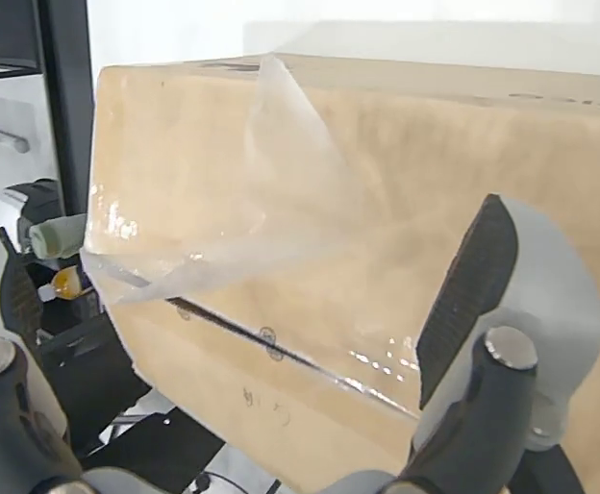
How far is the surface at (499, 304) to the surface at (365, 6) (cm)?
Around 30.5 cm.

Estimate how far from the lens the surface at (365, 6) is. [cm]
Around 32.5 cm.

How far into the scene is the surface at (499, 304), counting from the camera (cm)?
Around 8.1 cm.

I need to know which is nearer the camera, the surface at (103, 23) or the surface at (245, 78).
The surface at (245, 78).

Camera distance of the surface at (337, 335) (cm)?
Around 21.4 cm.

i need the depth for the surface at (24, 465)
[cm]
Around 6.5 cm.

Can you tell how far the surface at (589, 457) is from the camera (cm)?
Around 16.3 cm.

